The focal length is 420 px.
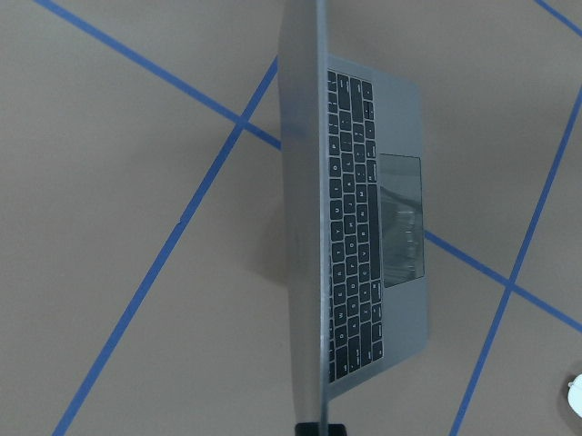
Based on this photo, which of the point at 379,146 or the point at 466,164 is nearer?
the point at 379,146

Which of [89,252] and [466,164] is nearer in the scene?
[89,252]

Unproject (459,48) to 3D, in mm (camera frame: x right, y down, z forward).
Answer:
(226, -230, 565)

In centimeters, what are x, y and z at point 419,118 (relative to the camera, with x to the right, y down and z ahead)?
(16.3, -12.9, 53.6)

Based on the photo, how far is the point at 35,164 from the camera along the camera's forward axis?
16.62 inches

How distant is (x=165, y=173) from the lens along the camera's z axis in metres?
0.45

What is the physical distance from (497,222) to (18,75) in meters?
0.58

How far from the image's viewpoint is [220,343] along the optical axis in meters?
0.45

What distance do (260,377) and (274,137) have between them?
0.878 feet

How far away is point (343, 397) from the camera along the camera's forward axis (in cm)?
47.7

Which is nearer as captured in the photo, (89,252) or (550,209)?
(89,252)

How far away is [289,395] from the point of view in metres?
0.46

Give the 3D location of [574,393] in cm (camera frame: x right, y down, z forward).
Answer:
(36.2, 22.3, 53.5)

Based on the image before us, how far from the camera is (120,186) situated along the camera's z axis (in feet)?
1.45

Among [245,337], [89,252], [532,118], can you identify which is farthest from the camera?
[532,118]

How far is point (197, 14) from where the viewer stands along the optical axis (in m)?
0.48

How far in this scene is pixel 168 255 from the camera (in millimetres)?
445

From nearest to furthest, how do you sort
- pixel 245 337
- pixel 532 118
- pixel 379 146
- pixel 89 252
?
pixel 89 252, pixel 245 337, pixel 379 146, pixel 532 118

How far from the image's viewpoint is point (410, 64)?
0.54 metres

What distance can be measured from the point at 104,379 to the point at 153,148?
24.1 centimetres

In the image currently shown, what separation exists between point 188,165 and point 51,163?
0.14 metres

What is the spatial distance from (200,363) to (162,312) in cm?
6.7

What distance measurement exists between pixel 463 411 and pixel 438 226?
0.740 feet
